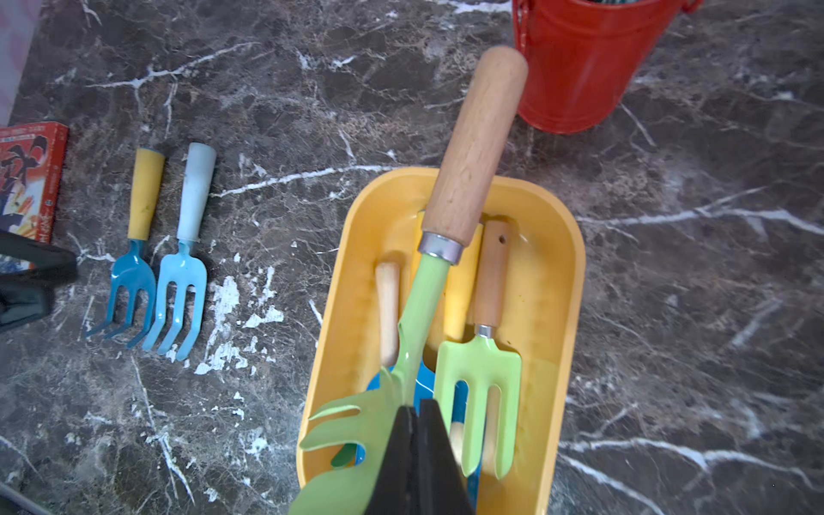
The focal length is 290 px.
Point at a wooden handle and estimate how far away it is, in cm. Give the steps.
Position in the image: (496, 88)
Endpoints: (444, 236), (510, 48)
Span in the image = √((510 - 444)² + (236 - 48)²) = 199 px
Actual span ≈ 7.8 cm
Depth = focal length · actual span / span in the image = 290 · 7.8 / 199 = 11.4 cm
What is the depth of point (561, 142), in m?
0.251
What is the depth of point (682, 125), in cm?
23.0
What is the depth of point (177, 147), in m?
0.357
